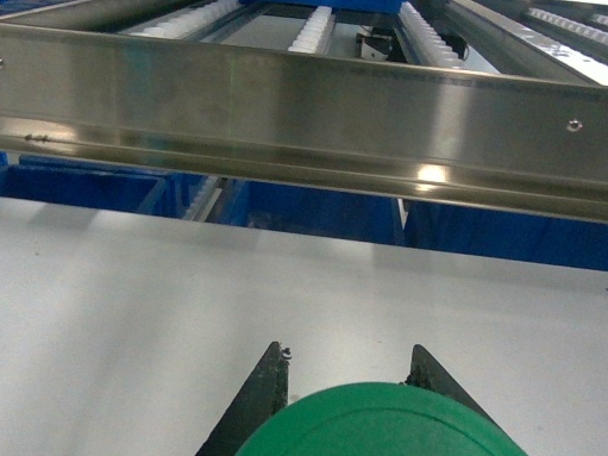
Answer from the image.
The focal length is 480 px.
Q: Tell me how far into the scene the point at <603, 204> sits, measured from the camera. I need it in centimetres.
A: Close to 36.0 centimetres.
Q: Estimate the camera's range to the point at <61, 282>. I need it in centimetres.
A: I'd estimate 38.8 centimetres.
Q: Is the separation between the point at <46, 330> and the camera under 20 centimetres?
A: no
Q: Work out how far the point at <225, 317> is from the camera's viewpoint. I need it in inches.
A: Close to 14.6 inches.
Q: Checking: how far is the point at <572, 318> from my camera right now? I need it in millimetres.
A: Estimated at 395 millimetres.
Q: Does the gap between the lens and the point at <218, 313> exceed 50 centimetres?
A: no
